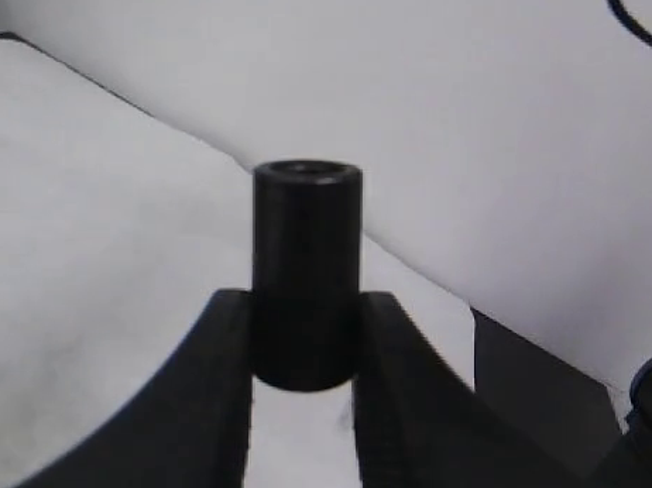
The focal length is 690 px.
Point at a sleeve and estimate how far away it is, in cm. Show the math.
Location: (308, 247)
Endpoints: (305, 161), (305, 392)
Apparent size = 392 − 161 = 231 px
True size ≈ 3.6 cm
Distance = focal length × true size / apparent size = 690 × 3.6 / 231 = 10.8 cm
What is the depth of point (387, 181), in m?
0.736
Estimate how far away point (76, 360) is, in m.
0.423
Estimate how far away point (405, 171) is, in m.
0.725
